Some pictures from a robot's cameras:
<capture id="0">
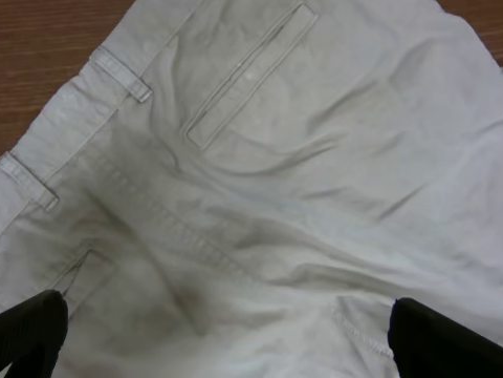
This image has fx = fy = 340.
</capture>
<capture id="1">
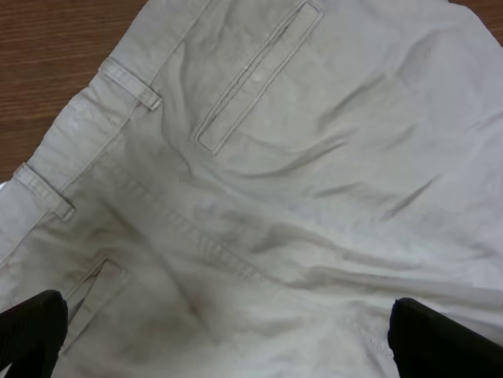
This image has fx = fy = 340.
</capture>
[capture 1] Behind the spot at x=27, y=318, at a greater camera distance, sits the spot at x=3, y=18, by 6.8 inches.
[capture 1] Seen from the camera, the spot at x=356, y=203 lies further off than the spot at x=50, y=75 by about 2.4 inches.
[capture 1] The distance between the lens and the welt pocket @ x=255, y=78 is 11.4 inches.
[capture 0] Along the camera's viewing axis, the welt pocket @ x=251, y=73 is 11.4 inches out.
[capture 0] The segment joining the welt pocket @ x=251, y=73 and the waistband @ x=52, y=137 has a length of 6.6 inches.
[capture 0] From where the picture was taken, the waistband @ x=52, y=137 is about 10.1 inches away.
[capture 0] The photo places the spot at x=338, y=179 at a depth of 12.2 inches.
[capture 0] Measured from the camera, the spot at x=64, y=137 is 10.2 inches away.
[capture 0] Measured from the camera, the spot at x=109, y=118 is 10.3 inches away.
